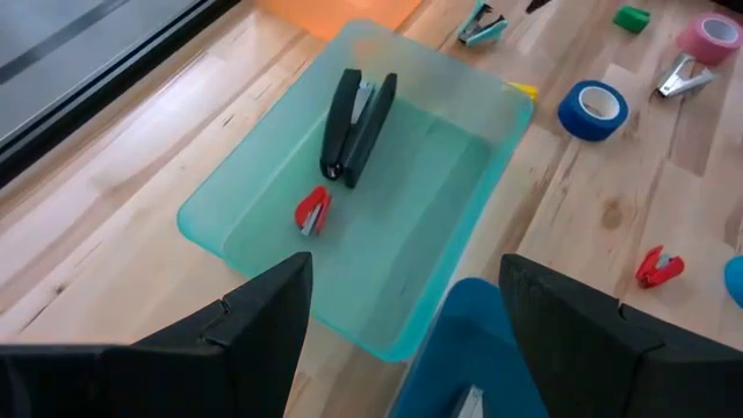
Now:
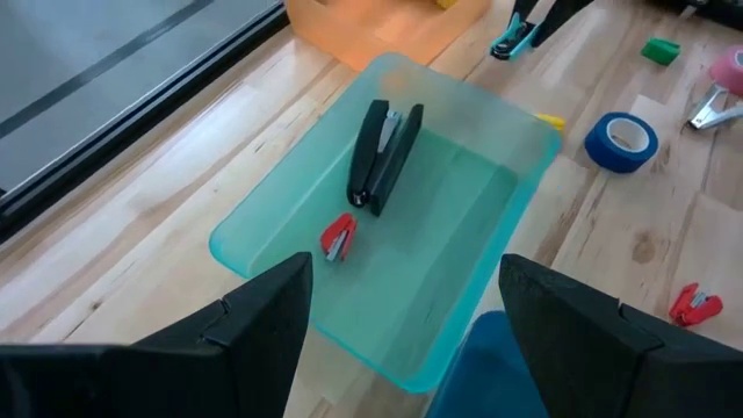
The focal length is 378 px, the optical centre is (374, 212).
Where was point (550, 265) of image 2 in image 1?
[525, 235]
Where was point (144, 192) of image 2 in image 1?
[106, 170]
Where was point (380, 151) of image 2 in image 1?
[353, 122]
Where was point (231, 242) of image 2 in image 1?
[201, 219]
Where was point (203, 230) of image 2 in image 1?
[170, 208]
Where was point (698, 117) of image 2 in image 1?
[666, 85]
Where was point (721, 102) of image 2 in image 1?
[688, 70]
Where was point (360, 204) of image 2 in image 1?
[334, 177]
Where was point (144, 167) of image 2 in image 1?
[104, 144]
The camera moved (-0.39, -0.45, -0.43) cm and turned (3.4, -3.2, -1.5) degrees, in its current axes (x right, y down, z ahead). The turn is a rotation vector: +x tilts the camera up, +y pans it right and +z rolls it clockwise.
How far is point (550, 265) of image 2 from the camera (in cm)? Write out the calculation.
Same point in image 1: (525, 235)
Lens distortion: small
Corrected for the turn = (525, 235) rotated by (-3.4, 3.2, 1.5) degrees = (550, 263)
Shift in y = 263 - 265 = -2 px, too small to triangulate
Depth by eye ≈ 34.1 cm
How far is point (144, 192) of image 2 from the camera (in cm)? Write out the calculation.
Same point in image 1: (106, 170)
Lens distortion: small
Corrected for the turn = (106, 170) rotated by (-3.4, 3.2, 1.5) degrees = (139, 187)
Shift in x = 139 - 144 = -5 px, too small to triangulate
Depth by eye ≈ 36.2 cm
